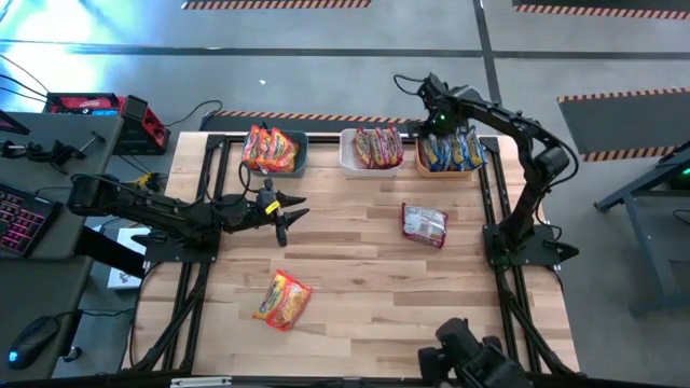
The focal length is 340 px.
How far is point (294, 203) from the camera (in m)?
0.919
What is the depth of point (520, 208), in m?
0.850
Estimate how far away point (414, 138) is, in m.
0.998
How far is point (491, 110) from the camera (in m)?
0.773
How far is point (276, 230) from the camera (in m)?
0.843
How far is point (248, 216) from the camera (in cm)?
85.0
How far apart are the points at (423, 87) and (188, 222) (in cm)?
68.5
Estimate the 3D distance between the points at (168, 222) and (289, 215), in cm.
30.2
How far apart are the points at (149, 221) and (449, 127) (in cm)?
80.5
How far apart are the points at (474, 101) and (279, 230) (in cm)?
55.5
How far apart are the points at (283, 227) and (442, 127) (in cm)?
50.9
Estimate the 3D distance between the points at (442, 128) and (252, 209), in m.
0.553
